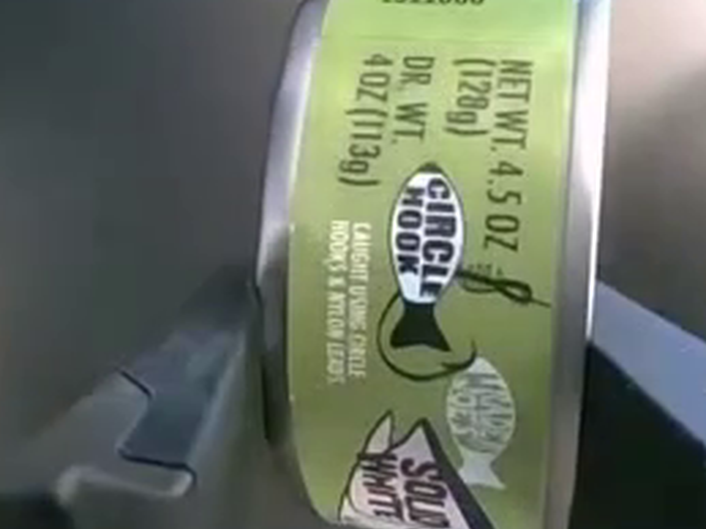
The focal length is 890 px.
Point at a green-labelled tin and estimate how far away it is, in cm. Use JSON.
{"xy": [434, 156], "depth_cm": 8.3}
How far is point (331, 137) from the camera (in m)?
0.09
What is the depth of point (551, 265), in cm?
8.0
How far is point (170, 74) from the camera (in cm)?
28.8
